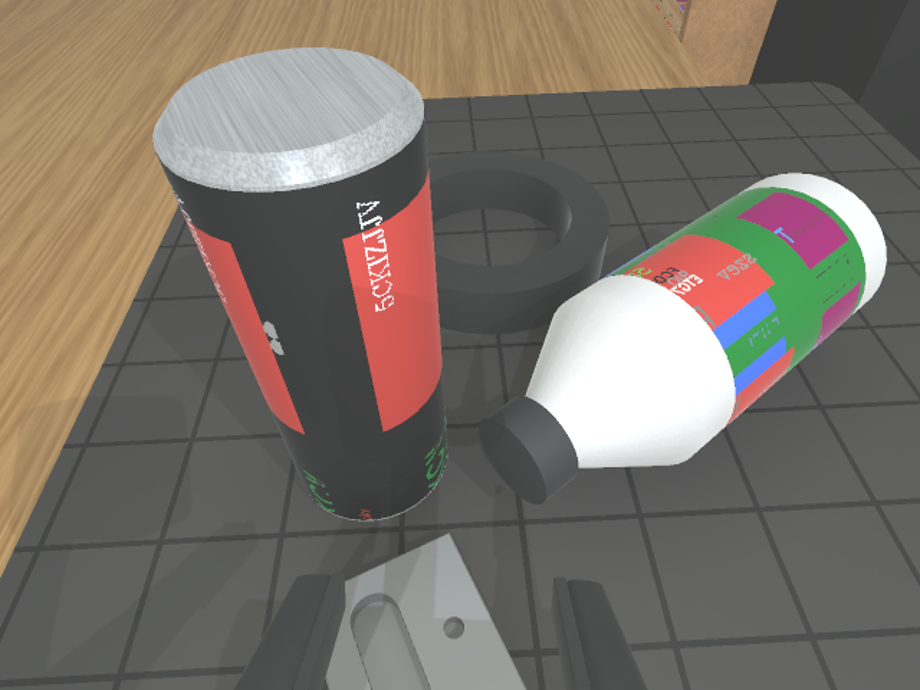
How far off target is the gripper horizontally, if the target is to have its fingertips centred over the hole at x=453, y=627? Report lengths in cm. 1.4 cm.
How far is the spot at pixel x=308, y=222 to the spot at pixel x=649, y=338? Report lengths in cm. 10.4 cm.
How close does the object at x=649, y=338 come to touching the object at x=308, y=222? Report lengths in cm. 1.2 cm.
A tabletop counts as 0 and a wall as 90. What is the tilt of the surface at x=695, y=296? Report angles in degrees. 11 deg.
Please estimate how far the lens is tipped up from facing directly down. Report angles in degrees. 42 deg.
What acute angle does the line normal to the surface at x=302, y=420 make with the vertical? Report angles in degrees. 90 deg.
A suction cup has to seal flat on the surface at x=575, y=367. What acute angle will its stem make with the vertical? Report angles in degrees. 33 deg.
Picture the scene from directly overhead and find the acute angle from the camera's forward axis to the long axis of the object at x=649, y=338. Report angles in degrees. 53 deg.
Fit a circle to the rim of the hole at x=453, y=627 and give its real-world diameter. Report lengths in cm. 0.6 cm.
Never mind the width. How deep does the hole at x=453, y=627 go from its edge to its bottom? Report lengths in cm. 0.5 cm.
